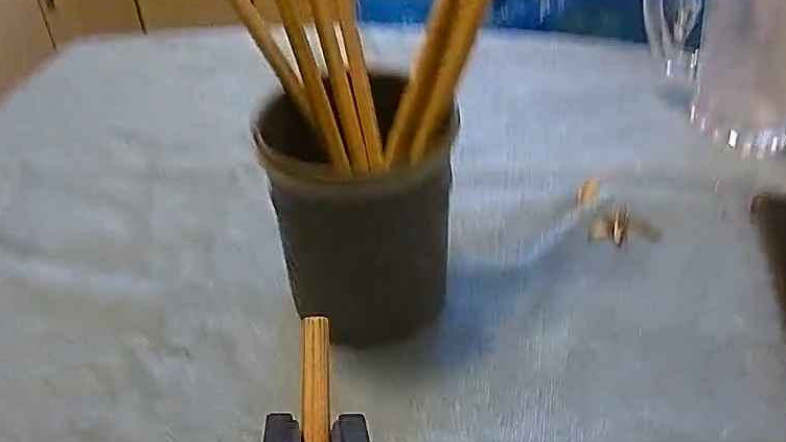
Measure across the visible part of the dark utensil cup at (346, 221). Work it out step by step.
Real size: about 7.0 cm
Endpoints: (276, 216), (448, 229)
Size in the image = sqrt((448 - 276)^2 + (229 - 216)^2) = 172 px
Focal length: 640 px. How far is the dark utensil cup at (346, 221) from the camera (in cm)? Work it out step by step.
Distance = focal length * real size / size in the image = 640 * 7.0 / 172 = 26.0 cm
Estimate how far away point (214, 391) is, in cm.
28.4
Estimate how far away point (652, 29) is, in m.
0.385
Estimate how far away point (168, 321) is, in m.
0.320
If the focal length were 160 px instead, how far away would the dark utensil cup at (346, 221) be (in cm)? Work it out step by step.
Distance = focal length * real size / size in the image = 160 * 7.0 / 172 = 6.5 cm
